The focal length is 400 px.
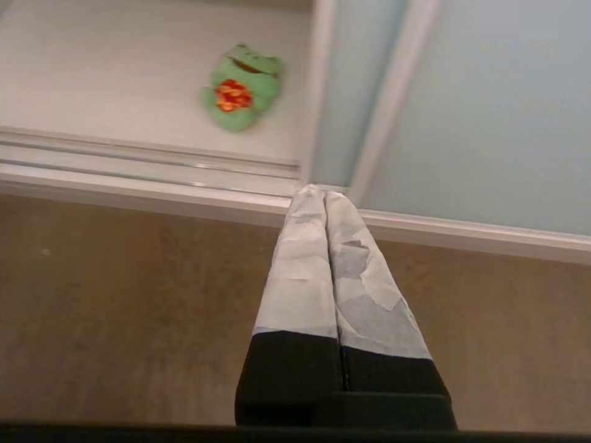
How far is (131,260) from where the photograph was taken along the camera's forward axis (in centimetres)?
72.4

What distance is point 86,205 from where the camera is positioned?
0.767m

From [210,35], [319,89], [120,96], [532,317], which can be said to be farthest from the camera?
[210,35]

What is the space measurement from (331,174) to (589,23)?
389 millimetres

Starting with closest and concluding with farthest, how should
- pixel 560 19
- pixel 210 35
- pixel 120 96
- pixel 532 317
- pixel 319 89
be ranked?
pixel 560 19 → pixel 319 89 → pixel 532 317 → pixel 120 96 → pixel 210 35

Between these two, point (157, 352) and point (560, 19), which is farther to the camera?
point (157, 352)

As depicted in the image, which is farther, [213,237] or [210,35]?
[210,35]

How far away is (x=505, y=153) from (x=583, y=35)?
6.87 inches

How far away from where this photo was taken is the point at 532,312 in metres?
0.736

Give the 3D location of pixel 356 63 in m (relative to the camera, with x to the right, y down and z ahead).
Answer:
(0.072, -0.188, 0.477)

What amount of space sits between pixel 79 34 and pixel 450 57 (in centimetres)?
80.9

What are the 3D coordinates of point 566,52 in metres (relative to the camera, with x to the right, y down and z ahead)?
(0.272, -0.170, 0.404)

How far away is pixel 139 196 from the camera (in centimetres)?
73.7

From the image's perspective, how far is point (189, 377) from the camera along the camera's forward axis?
645 millimetres

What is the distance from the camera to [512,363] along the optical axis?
2.275 ft

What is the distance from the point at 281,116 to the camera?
79.2 cm

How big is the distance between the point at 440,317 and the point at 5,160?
2.796ft

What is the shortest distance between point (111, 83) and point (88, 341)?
0.507 meters

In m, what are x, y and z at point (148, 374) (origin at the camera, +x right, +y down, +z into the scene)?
(-0.243, 0.252, 0.643)

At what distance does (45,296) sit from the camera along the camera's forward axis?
686 mm

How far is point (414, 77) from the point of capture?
440 mm

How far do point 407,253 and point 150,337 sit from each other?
492 mm

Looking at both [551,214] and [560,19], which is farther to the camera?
[551,214]
